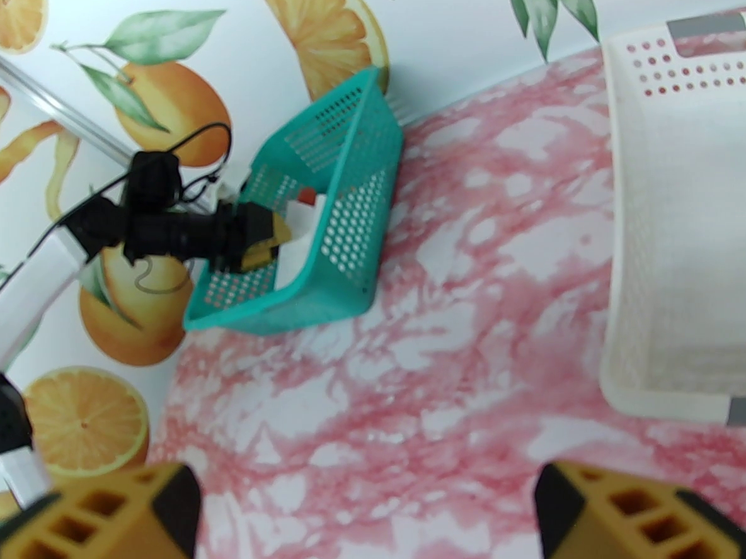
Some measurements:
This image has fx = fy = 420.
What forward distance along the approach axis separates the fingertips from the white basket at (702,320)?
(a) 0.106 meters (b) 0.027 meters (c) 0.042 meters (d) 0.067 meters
a
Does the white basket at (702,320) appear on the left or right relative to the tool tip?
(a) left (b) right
b
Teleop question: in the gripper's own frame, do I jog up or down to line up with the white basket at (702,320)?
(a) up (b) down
b
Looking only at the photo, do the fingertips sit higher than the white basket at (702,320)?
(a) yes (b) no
b
